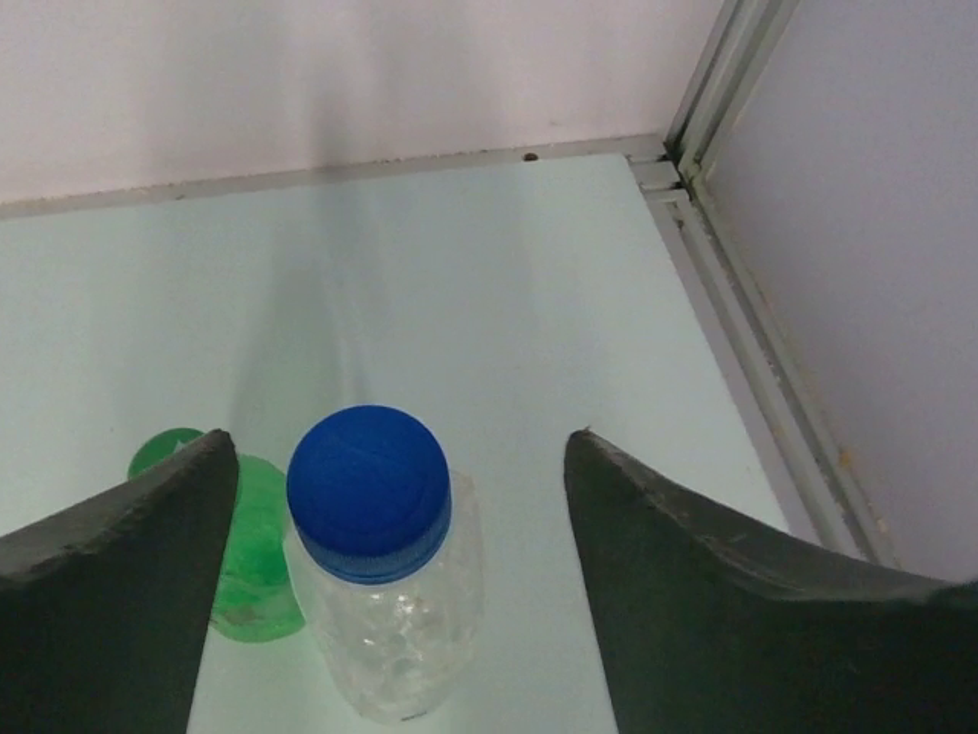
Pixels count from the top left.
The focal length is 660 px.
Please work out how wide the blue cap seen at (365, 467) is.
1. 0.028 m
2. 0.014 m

1

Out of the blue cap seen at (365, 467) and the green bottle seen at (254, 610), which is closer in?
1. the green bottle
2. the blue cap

2

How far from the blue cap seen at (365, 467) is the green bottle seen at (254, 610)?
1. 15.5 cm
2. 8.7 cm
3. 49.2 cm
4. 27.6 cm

1

